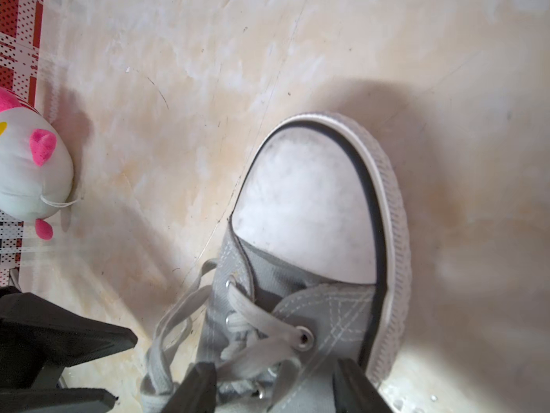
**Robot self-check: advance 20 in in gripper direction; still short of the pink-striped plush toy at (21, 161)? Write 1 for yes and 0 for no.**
0

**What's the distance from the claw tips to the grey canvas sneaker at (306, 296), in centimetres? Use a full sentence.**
The separation between the fingertips and the grey canvas sneaker at (306, 296) measures 3.1 cm.

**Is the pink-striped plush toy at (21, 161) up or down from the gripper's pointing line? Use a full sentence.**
To aim directly at the pink-striped plush toy at (21, 161), the end effector must shift, in its own frame, up.

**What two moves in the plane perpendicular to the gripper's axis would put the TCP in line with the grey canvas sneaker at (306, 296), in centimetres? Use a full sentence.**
The in-plane displacement from the gripper axis to the grey canvas sneaker at (306, 296) amounts to 1.3 cm to the right and 2.1 cm up.

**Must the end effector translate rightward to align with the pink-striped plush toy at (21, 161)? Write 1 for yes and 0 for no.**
0

